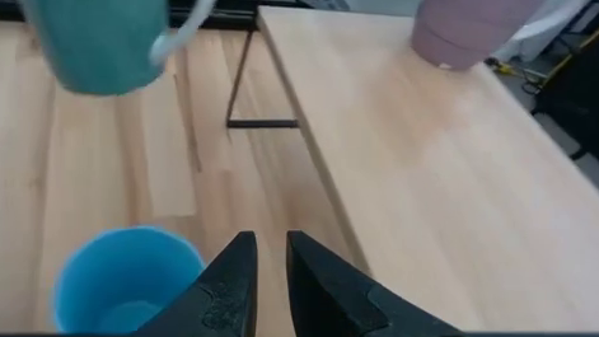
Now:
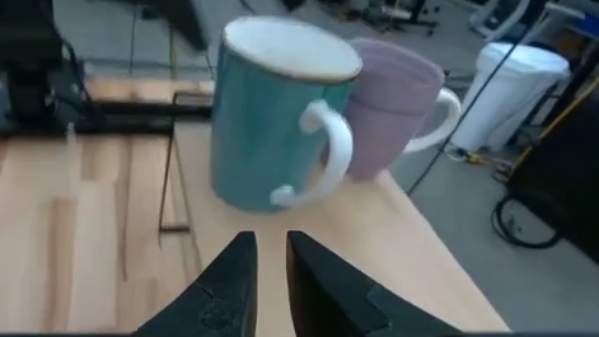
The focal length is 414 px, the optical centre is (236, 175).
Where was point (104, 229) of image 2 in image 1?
[171, 123]
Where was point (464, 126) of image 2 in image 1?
hidden
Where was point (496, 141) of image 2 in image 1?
[530, 50]
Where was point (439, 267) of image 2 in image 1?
[545, 159]
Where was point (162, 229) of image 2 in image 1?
[229, 125]
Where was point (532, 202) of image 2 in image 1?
[561, 116]
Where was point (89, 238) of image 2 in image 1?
[158, 131]
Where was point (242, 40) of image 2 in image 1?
out of view
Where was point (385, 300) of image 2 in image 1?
on the gripper
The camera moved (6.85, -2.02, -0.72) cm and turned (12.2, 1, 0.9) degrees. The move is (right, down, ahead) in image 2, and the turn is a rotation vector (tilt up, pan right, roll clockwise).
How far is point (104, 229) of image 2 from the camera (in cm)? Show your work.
Match in image 1: (171, 123)
Lens distortion: small
Corrected for the turn = (171, 123) rotated by (-12.2, -1, -0.9) degrees = (164, 213)
Disparity in x = 164 - 104 = 60 px
Pixels from centre = 164 - 236 = -72 px
Depth = (focal length * move right - pixels from centre * move ahead) / disparity = (414 * 6.85 - (-72) * (-0.72)) / 60 = (2835.9 - 51.84) / 60 = 2784.06 / 60 = 46.4 cm
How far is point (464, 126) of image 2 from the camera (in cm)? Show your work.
Match in image 1: hidden, so can't triangulate
Depth by eye: about 239.1 cm
